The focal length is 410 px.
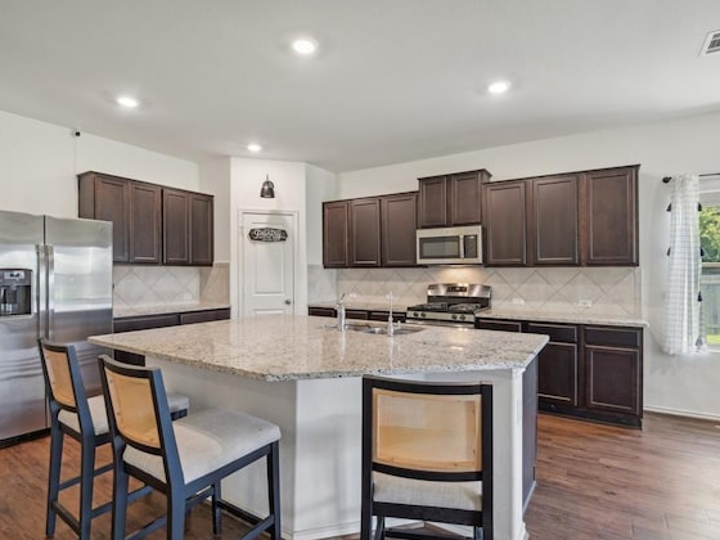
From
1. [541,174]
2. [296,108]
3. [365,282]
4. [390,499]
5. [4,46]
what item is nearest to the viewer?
[390,499]

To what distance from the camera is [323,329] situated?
2794 millimetres

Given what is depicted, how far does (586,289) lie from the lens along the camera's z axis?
403cm

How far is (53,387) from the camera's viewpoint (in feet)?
6.57

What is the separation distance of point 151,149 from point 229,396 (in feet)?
12.2

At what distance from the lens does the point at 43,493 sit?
2464 millimetres

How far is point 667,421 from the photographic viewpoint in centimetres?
352

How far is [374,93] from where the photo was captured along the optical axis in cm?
318

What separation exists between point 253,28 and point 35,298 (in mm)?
2607

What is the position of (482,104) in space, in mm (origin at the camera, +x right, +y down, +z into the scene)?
(1025, -1375, 3371)

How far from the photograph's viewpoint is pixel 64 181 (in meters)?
4.08

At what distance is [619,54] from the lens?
255 centimetres

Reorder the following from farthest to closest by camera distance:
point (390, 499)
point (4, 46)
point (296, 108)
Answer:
1. point (296, 108)
2. point (4, 46)
3. point (390, 499)

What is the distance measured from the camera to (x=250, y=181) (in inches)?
198

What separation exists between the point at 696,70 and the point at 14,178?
5.51 meters

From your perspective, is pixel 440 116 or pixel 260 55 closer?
pixel 260 55

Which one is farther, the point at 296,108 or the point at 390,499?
the point at 296,108

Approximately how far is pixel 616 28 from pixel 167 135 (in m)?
3.93

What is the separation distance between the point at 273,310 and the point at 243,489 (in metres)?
3.01

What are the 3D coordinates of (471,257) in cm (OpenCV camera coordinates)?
(119, -13, 431)

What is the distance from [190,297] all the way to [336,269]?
1.91 metres

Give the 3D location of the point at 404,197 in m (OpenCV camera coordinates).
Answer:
(0.53, -0.86, 4.84)

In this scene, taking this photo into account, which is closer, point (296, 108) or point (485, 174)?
point (296, 108)
